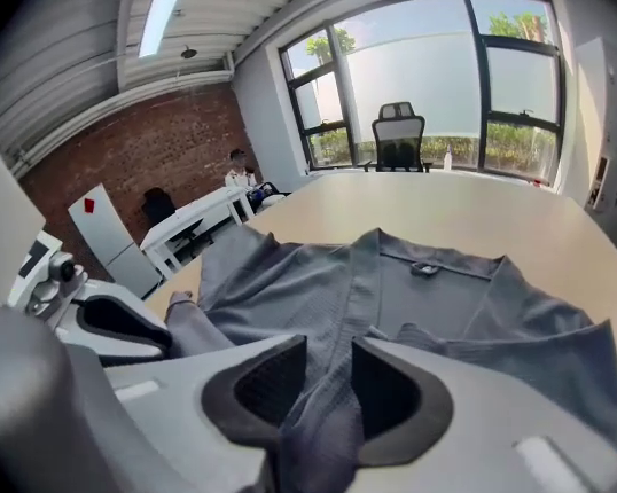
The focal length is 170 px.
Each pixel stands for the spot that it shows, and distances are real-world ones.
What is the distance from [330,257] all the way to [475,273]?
20.9 cm

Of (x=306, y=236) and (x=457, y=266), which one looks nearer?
(x=457, y=266)

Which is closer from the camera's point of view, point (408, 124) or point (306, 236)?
point (306, 236)

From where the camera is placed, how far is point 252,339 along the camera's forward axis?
0.187 meters

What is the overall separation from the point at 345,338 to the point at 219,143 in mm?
3708

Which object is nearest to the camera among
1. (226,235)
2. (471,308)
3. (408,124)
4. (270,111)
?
(471,308)

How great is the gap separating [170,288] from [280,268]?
12.39 inches

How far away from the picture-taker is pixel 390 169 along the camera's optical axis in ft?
5.346

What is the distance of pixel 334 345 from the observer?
0.498 ft

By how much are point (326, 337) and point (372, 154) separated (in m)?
2.678

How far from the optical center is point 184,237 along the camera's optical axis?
8.062 feet

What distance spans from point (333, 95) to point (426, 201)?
8.794ft

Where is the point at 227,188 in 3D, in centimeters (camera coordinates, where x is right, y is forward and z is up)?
(-70.0, 140.6, 49.7)

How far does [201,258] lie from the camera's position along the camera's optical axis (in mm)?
434

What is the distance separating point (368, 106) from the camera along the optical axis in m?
1.851

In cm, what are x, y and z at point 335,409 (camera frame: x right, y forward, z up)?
(1.8, 10.5, -13.1)

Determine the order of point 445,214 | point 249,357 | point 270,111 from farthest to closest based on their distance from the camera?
point 270,111 > point 445,214 > point 249,357

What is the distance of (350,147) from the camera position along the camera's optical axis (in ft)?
7.587

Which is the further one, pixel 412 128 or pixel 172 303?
pixel 412 128

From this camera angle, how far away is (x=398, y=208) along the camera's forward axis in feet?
1.165

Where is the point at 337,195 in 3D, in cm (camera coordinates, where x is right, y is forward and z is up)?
(8.8, 51.7, 15.8)

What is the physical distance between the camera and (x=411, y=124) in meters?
1.281

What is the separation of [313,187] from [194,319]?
23.42 inches
